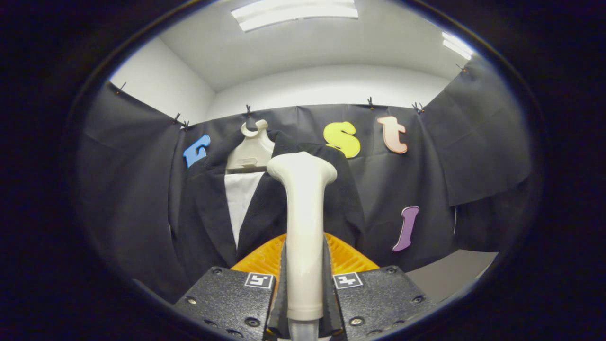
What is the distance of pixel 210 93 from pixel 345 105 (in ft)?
5.442

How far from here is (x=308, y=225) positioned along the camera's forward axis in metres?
0.112

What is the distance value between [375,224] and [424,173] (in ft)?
1.245

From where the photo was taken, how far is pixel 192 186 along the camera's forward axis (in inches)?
8.22

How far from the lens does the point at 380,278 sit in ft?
0.181

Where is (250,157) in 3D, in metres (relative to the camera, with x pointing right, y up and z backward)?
(-0.102, 0.032, -0.262)

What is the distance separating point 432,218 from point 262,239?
0.743m

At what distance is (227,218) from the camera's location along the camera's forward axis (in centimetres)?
20.7

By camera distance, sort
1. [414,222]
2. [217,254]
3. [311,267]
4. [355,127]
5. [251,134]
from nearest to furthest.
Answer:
[311,267] → [217,254] → [251,134] → [414,222] → [355,127]

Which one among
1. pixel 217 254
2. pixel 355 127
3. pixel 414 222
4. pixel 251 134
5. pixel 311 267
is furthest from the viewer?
pixel 355 127

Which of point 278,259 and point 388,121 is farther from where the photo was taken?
point 388,121

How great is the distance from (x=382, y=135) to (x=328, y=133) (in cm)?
26.6

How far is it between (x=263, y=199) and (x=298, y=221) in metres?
0.103

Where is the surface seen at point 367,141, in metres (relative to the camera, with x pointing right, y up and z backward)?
(0.280, 0.173, -0.664)

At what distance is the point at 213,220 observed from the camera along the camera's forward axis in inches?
7.65

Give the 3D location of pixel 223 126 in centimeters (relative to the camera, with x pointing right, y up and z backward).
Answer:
(-45.9, 29.5, -70.9)

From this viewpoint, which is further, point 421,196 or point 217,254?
point 421,196

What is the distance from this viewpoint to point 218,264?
16.9 cm

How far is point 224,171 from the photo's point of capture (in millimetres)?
247

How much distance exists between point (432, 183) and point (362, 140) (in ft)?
1.398

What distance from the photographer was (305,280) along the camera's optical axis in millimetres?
78

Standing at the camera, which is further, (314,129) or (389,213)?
(314,129)

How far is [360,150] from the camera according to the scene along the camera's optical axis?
0.656m
